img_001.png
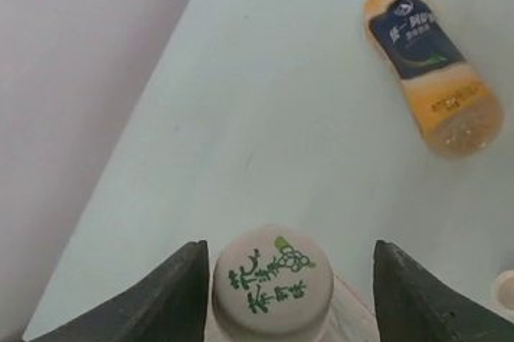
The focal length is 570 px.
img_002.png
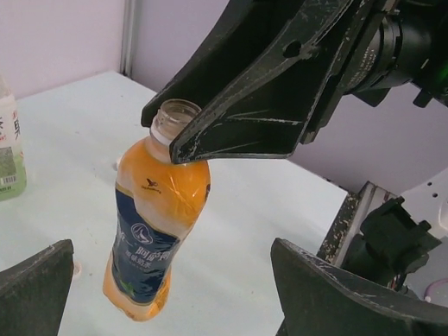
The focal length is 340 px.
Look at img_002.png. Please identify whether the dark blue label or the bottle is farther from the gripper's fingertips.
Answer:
dark blue label
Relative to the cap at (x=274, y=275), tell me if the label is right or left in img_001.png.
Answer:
right
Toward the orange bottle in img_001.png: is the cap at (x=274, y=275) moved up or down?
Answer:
up
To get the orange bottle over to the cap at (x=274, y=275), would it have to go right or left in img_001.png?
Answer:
left
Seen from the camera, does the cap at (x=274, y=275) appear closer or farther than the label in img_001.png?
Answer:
closer
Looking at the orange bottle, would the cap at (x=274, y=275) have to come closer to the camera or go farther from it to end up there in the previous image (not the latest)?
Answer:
farther
